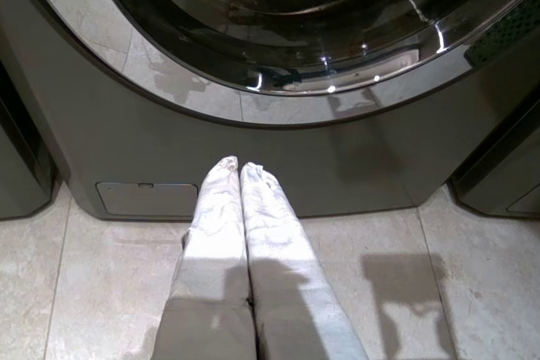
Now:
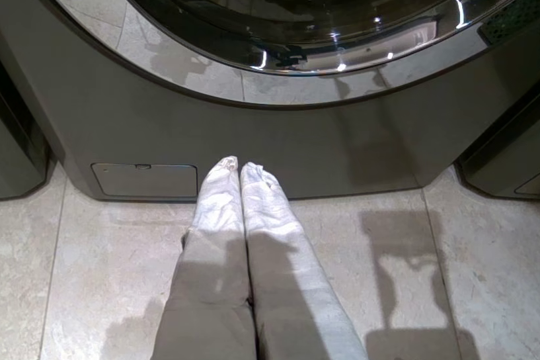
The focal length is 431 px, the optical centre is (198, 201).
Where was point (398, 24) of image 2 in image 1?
[383, 50]
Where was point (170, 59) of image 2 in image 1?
[173, 82]
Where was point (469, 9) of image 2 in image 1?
[448, 37]
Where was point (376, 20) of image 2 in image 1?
[363, 46]
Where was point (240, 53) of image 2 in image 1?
[238, 76]
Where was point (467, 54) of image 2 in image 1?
[453, 75]
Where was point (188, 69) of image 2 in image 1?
[189, 90]
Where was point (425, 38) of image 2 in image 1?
[409, 63]
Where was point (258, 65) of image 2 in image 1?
[255, 86]
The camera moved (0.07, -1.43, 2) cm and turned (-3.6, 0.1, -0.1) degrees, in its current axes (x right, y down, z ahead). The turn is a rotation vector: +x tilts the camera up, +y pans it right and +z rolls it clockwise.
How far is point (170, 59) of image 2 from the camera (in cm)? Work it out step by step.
Match in image 1: (173, 82)
Lens distortion: small
Corrected for the turn = (173, 82) rotated by (3.6, -0.1, 0.1) degrees = (172, 52)
Shift in y = 52 - 59 = -7 px, too small to triangulate
Depth ≈ 42.6 cm
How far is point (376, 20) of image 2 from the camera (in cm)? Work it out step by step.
Match in image 1: (363, 46)
Lens distortion: small
Corrected for the turn = (363, 46) rotated by (3.6, -0.1, 0.1) degrees = (367, 15)
Shift in x = 367 - 376 = -9 px, too small to triangulate
Depth ≈ 41.3 cm
